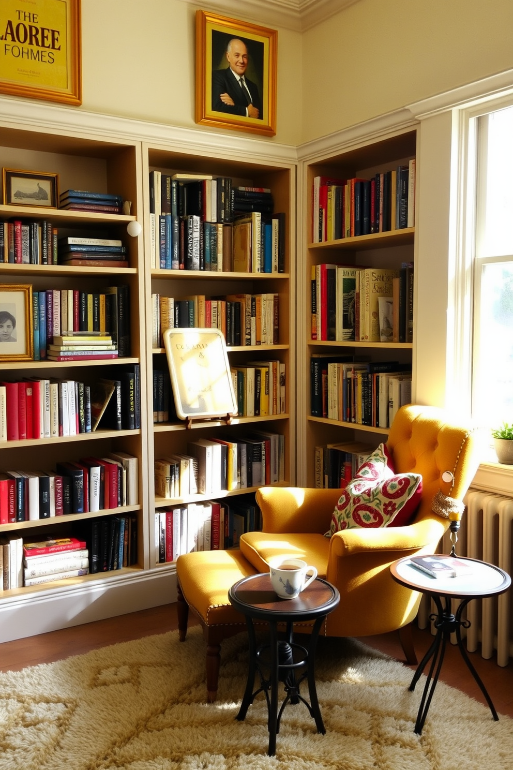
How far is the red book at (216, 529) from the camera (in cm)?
351.0
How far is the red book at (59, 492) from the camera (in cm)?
307.2
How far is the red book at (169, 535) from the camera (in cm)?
336.7
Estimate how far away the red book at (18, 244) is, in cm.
290.4
